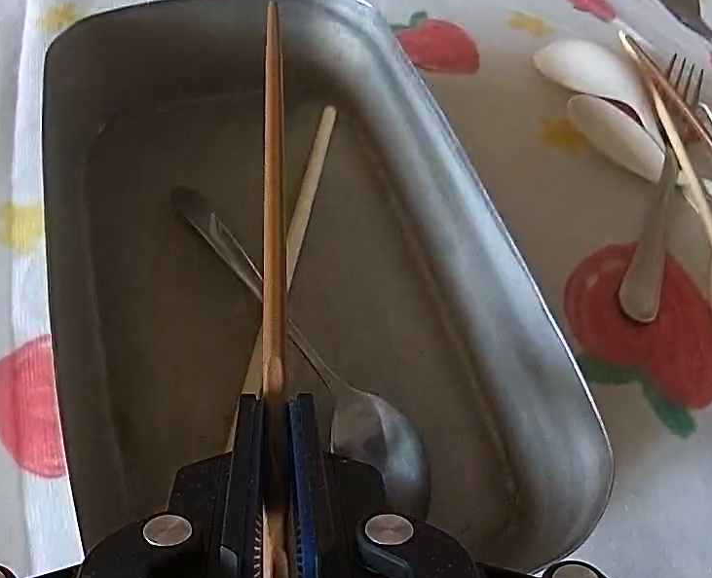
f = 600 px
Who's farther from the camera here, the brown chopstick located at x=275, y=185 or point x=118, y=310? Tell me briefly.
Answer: Probably point x=118, y=310.
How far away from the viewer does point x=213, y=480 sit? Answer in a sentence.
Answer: I'd say 96 mm.
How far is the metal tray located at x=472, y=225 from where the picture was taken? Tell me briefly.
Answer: Estimated at 178 mm.
